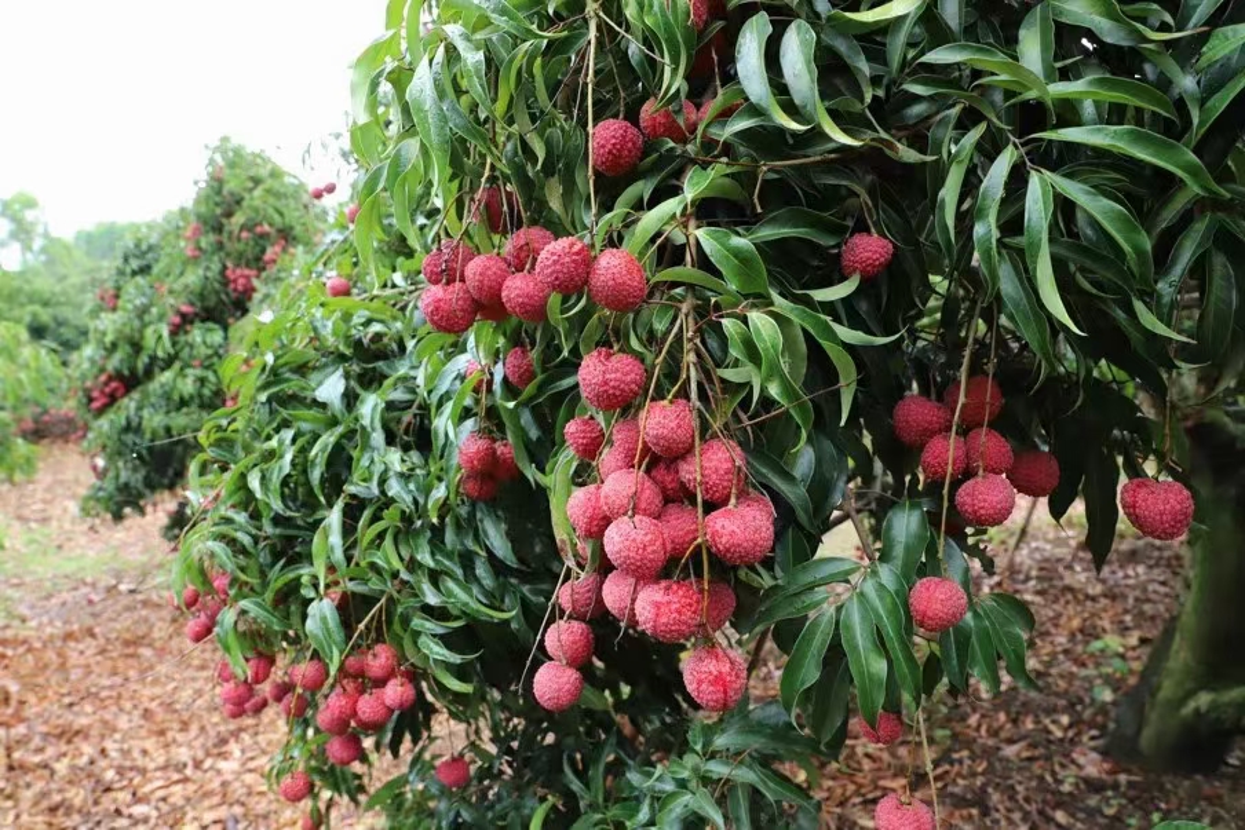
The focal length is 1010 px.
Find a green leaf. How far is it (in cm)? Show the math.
Pixel: (1141, 152)
Edges: (1029, 136), (1226, 192)
Size in pixels = √((1226 - 1029)² + (192 - 136)²) = 205 px
Real size ≈ 9.8 cm
Depth = focal length · real size / size in pixels = 1010 · 9.8 / 205 = 48.3 cm
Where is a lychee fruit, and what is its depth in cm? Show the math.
Pixel: (1157, 508)
Edges: (1120, 492), (1191, 522)
Size in pixels = √((1191 - 1120)² + (522 - 492)²) = 77 px
Real size ≈ 4.6 cm
Depth = focal length · real size / size in pixels = 1010 · 4.6 / 77 = 60.3 cm
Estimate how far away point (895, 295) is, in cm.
63.0
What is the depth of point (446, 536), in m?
0.83
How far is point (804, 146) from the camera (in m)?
0.57
